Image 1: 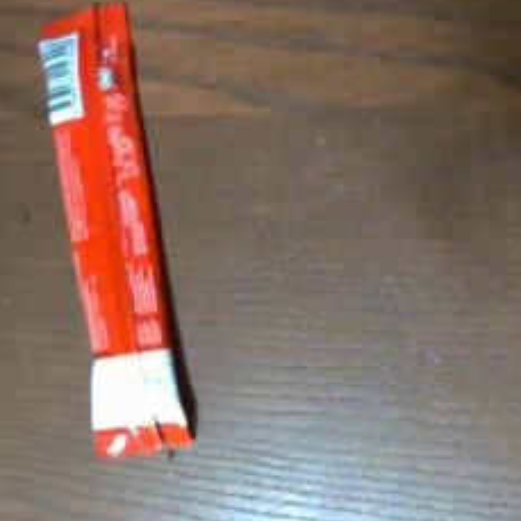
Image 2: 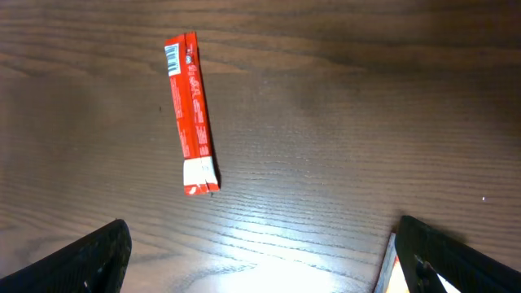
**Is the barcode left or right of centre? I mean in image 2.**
Left.

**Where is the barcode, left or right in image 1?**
Left.

